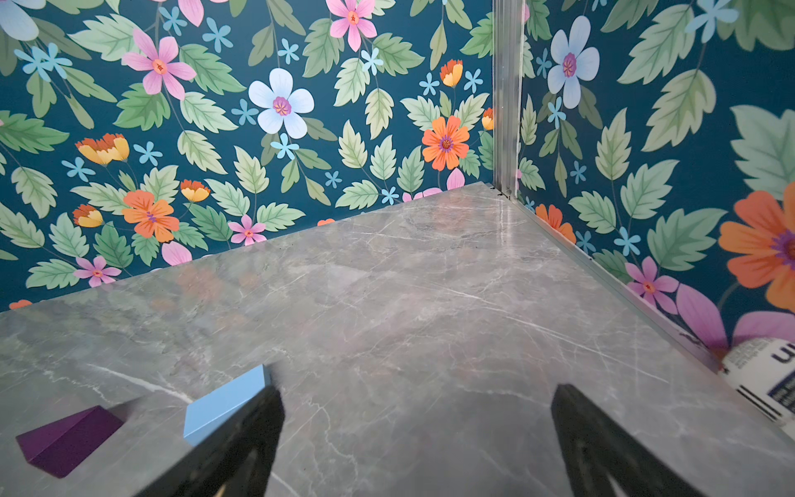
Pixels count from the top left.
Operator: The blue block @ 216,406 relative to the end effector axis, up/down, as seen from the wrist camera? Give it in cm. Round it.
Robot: down: 12 cm
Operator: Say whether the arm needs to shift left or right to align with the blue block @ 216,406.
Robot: left
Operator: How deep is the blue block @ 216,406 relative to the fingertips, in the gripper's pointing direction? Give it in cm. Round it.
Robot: around 9 cm
